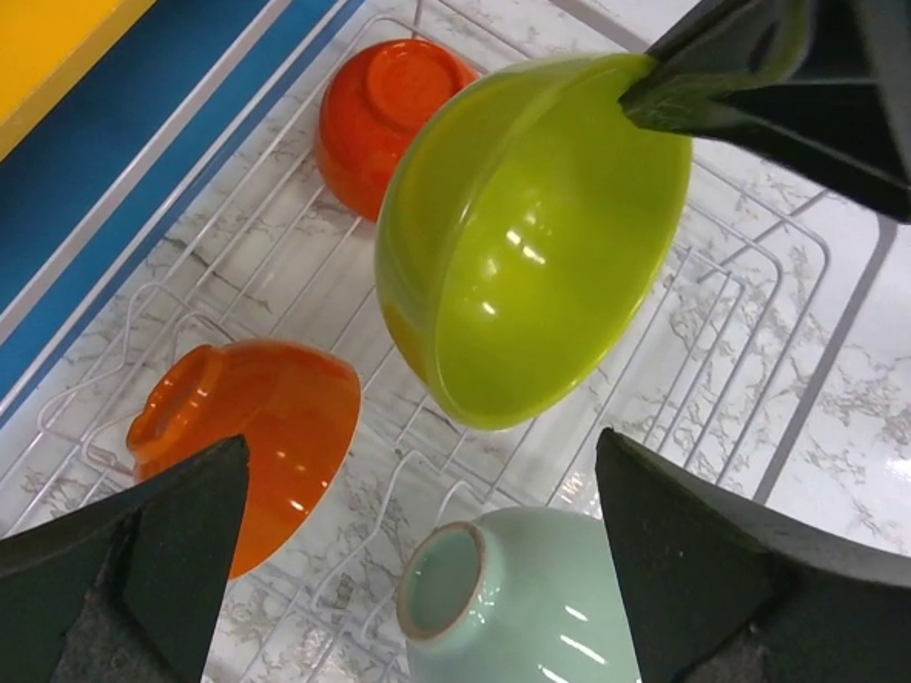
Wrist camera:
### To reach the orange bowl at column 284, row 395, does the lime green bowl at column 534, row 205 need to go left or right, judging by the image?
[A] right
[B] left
B

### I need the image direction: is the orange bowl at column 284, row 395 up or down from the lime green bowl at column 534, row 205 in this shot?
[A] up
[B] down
B

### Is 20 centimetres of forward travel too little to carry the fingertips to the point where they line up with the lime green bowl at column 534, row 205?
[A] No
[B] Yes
A

